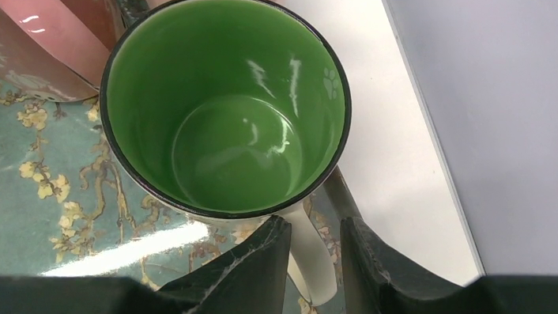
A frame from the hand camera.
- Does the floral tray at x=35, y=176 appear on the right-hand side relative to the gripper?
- no
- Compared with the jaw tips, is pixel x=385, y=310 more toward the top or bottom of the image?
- bottom
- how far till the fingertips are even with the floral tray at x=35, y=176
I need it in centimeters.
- 6.2 centimeters
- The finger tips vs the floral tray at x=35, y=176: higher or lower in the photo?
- lower
